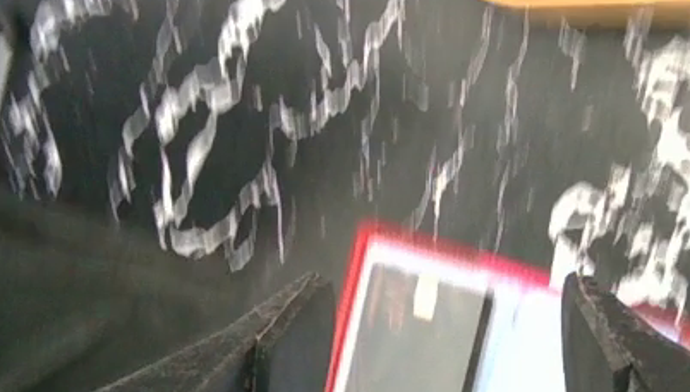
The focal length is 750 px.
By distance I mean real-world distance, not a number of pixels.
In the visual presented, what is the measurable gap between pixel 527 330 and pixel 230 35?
0.664 feet

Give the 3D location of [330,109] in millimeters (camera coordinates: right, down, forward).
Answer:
(-5, -39, 341)

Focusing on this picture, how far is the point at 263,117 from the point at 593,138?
159 mm

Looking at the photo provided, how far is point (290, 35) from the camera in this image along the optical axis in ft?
1.160

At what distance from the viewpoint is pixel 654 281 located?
259 millimetres

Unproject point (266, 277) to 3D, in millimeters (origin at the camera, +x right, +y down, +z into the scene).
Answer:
(-35, 38, 358)

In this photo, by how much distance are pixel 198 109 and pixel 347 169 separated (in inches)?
3.65

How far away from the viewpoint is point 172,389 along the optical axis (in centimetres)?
9.1

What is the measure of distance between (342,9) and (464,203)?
0.346ft

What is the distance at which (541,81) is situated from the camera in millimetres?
286

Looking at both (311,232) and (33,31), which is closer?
(311,232)

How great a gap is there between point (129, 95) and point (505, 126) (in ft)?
0.689

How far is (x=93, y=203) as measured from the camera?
423 millimetres

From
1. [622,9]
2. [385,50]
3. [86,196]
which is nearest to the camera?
[622,9]

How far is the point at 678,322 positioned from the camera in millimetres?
254

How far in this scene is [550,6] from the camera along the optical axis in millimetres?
259

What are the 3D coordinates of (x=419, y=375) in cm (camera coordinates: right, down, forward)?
(3.0, 7.2, 29.7)

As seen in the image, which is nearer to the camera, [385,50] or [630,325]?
[630,325]

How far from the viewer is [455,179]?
12.02 inches

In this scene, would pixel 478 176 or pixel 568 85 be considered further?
pixel 478 176

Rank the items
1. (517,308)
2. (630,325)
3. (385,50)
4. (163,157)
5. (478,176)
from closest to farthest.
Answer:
1. (630,325)
2. (517,308)
3. (478,176)
4. (385,50)
5. (163,157)

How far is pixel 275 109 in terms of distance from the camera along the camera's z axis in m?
0.358
